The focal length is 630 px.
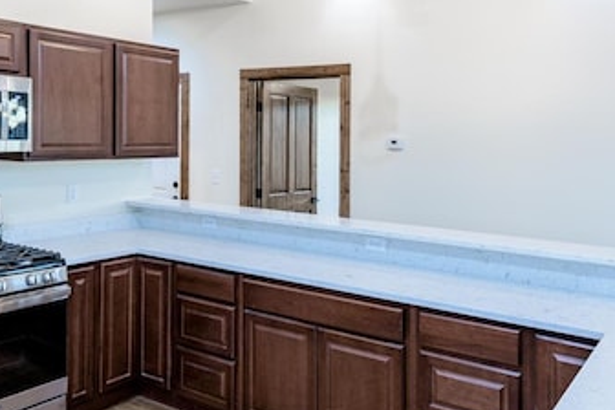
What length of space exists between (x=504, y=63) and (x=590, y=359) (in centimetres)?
293

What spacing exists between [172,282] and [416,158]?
2.32 metres

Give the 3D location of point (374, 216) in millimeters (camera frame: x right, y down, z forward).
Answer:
(525, 84, 5164)

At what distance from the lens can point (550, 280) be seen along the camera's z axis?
113 inches

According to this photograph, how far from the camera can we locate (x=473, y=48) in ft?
15.2

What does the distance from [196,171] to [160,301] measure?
275cm

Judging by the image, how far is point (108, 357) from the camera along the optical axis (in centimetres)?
340

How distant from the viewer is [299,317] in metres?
2.96

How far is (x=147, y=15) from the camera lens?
431 centimetres

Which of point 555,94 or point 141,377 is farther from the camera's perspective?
point 555,94

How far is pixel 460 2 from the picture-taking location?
463 cm

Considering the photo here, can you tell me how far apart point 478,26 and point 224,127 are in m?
2.44

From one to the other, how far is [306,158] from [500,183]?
2382mm

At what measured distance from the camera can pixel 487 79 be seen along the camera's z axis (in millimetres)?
4606

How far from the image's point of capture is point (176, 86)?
411 centimetres

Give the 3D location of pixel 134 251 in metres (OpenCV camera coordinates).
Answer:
(-0.98, 0.26, 3.49)

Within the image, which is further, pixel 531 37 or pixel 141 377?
pixel 531 37

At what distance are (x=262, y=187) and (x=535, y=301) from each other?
3483 mm

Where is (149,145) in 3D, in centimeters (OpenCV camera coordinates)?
(-102, -38, 395)

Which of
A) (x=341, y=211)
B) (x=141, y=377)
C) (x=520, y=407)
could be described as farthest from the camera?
(x=341, y=211)

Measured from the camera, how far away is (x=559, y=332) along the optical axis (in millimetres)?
2378

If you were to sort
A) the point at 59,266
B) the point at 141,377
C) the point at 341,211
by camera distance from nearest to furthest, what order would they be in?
the point at 59,266
the point at 141,377
the point at 341,211

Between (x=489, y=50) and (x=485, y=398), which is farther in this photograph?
(x=489, y=50)
